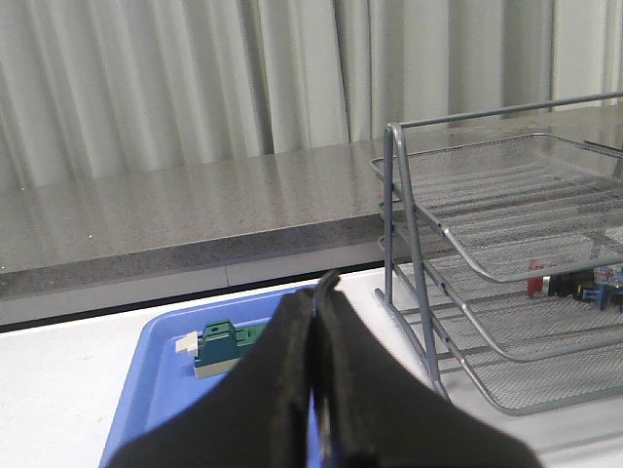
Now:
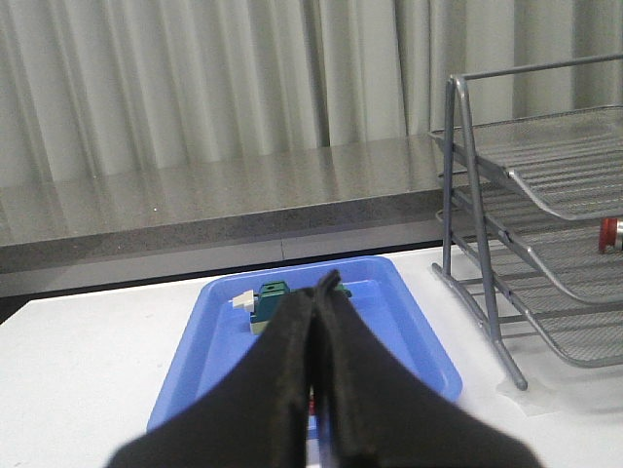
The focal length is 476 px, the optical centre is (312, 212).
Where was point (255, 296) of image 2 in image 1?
[199, 338]
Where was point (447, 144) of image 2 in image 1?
[387, 183]
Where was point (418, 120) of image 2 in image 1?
[360, 124]
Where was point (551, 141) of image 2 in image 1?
[484, 169]
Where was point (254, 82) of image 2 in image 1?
[193, 88]
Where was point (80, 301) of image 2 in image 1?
[11, 341]
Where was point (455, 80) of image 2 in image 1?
[392, 128]
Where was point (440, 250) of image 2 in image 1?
[382, 273]
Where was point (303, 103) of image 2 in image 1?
[245, 110]
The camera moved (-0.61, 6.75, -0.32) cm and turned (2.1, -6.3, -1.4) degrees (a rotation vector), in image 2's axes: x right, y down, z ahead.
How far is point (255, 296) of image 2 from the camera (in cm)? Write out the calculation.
Match in image 1: (199, 338)
Lens distortion: small
Without the rotation = (199, 338) rotated by (-2.1, 6.3, 1.4) degrees = (249, 352)
Disparity in y = 352 - 296 = 56 px
Pixels from centre = 352 - 212 = 140 px
Depth = (focal length * move down - pixels from centre * move ahead) / disparity = (476 * 6.75 - 140 * (-0.32)) / 56 = (3213 - (-44.8)) / 56 = 3257.8 / 56 = 58.2 cm
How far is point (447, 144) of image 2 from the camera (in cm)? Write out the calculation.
Match in image 1: (387, 183)
Lens distortion: small
Without the rotation = (387, 183) rotated by (-2.1, 6.3, 1.4) degrees = (442, 203)
Disparity in y = 203 - 144 = 59 px
Pixels from centre = 203 - 212 = -9 px
Depth = (focal length * move down - pixels from centre * move ahead) / disparity = (476 * 6.75 - (-9) * (-0.32)) / 59 = (3213 - 2.88) / 59 = 3210.12 / 59 = 54.4 cm
